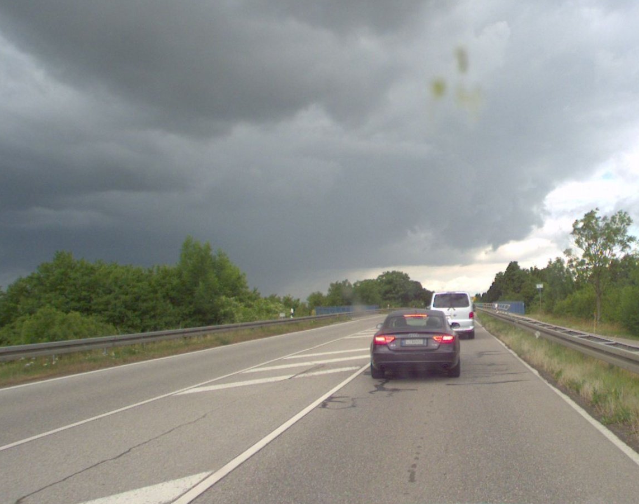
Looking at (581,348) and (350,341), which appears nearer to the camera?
(581,348)

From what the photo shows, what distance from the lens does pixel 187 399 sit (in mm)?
9600

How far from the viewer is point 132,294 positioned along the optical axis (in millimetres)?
27679

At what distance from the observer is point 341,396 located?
29.1ft

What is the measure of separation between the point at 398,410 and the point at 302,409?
140cm

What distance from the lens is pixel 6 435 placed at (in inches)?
293

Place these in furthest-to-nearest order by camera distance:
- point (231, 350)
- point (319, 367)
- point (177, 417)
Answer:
1. point (231, 350)
2. point (319, 367)
3. point (177, 417)

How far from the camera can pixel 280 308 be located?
38.3 meters

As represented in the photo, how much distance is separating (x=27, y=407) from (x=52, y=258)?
2201 cm

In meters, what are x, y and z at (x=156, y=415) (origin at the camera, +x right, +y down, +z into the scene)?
(-2.19, 2.30, 8.23)

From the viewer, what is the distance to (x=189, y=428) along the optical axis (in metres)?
7.18

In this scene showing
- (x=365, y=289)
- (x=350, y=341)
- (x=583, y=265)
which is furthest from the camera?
(x=365, y=289)

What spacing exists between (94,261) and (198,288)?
6377 mm

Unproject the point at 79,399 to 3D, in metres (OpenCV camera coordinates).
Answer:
(-3.92, 2.52, 10.25)

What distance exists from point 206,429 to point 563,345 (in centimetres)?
956

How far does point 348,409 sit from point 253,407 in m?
1.53

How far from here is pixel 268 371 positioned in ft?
43.0

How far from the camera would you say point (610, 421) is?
19.2 feet

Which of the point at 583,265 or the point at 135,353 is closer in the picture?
the point at 135,353

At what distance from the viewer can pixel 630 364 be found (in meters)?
6.97

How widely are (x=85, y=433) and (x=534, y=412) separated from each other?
5.68 meters

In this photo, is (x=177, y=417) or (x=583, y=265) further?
(x=583, y=265)

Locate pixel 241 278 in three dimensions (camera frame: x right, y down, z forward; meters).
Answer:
(-4.92, 1.89, 39.30)
